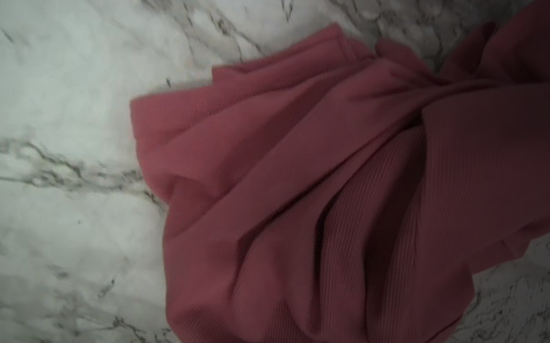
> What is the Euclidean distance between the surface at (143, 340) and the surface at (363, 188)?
14.4 centimeters
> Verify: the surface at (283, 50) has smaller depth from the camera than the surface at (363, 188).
nope
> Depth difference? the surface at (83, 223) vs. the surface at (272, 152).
3.4 centimeters
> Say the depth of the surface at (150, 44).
20.6 centimeters
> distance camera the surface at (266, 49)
20.5 centimeters
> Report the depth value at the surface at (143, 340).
18.5 centimeters
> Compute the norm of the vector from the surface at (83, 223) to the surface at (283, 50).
14.5 centimeters
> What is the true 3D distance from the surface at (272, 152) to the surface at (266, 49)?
7.8 centimeters
